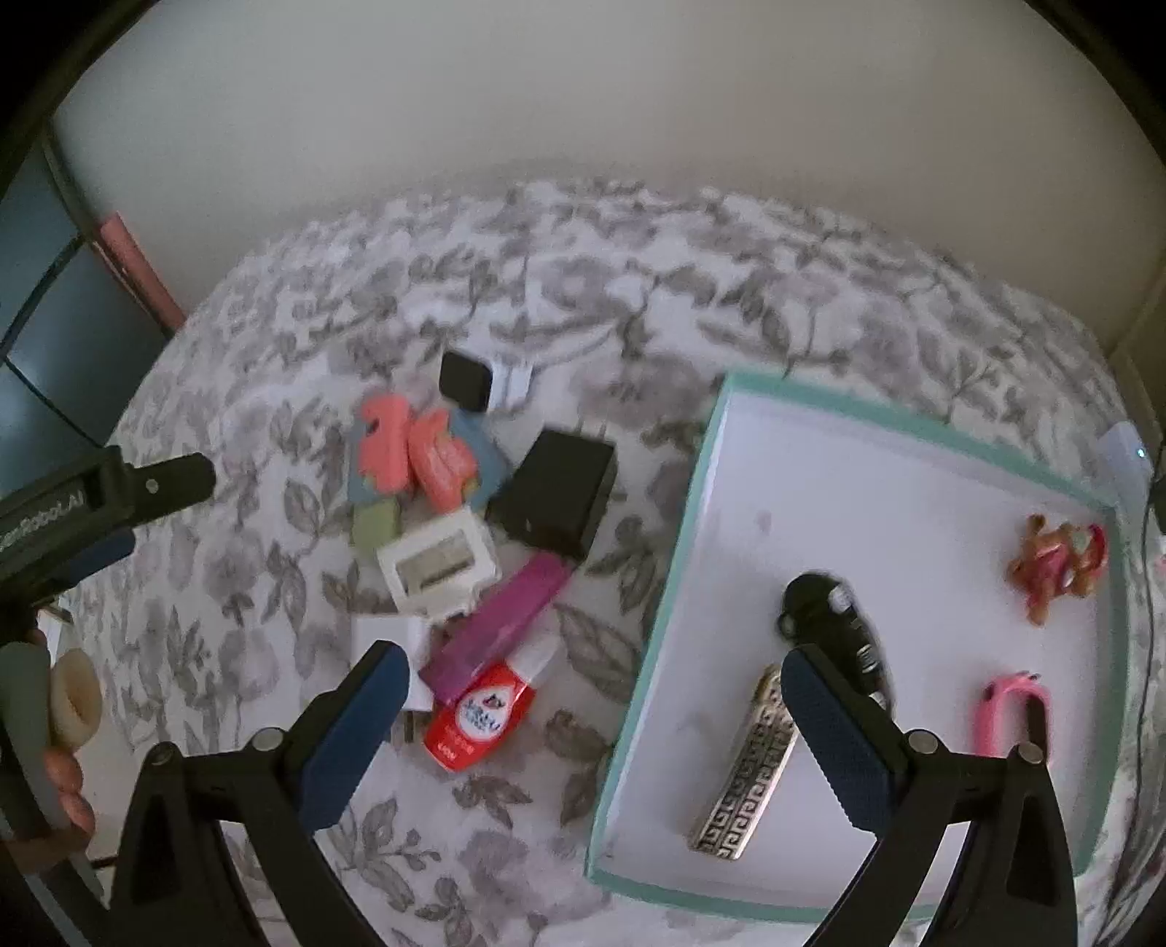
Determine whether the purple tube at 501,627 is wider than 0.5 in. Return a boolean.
True
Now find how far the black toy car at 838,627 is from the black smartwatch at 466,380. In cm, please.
21.3 cm.
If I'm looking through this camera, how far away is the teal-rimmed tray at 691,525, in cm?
17.8 cm.
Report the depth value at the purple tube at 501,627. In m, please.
0.183 m.
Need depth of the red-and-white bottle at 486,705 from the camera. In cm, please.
16.6 cm.
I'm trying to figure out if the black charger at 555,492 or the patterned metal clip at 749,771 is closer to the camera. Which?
The patterned metal clip.
